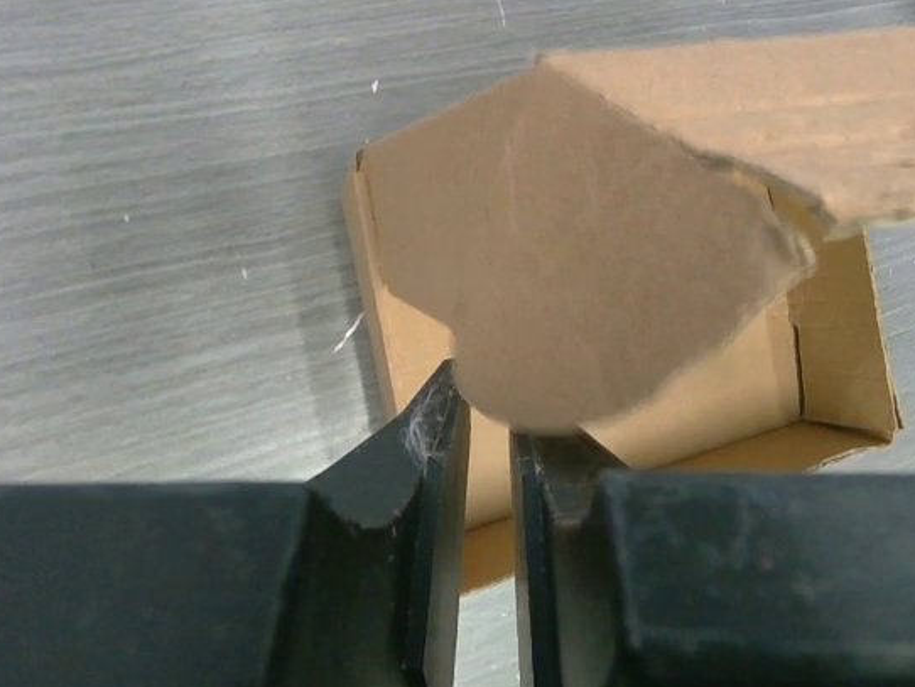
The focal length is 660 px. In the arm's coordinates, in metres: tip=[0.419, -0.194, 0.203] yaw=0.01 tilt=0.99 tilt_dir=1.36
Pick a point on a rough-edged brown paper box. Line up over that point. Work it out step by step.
Rough-edged brown paper box: at (711, 178)
Spot straight below the gripper: (482, 369)
Error right in the image ≈ 0.000 m
Error up in the image ≈ 0.026 m
Image right, in the arm's axes = (cos(yaw), sin(yaw)) = (cos(0.01), sin(0.01)) = (1.000, 0.010)
Image up, in the arm's axes = (-sin(yaw), cos(yaw)) = (-0.010, 1.000)
Move = error right × image right + error up × image up = 0.000 × (1.000, 0.010) + 0.026 × (-0.010, 1.000) = (0.000, 0.026) m
New position = tip + move = (0.419, -0.194) + (0.000, 0.026) = (0.419, -0.168) m
Length of the move = √(0.000² + 0.026²) = 0.026 m
Lined up before the move (within 0.02 m)? 0.026 ≥ 0.02, so no
